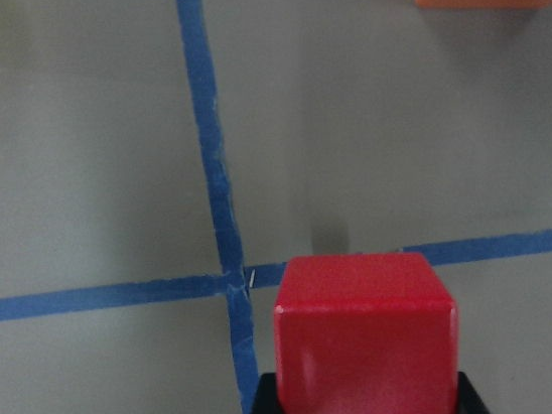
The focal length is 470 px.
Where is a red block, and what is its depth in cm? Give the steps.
Pixel: (366, 323)
Opposite edges: (277, 361), (456, 355)
Apparent size = sqrt((456 - 277)^2 + (361 - 355)^2) = 179 px
Physical size: about 5.1 cm
Depth = focal length * physical size / apparent size = 470 * 5.1 / 179 = 13.4 cm
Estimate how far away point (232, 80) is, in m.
0.178
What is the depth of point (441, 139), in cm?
18.5
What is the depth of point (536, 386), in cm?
21.0
